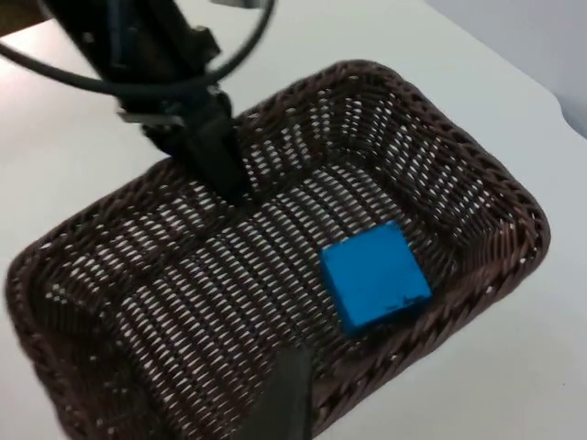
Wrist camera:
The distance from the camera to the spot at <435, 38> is 29.1 inches.
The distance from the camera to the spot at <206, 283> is 19.2 inches.
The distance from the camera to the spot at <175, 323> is 18.3 inches.
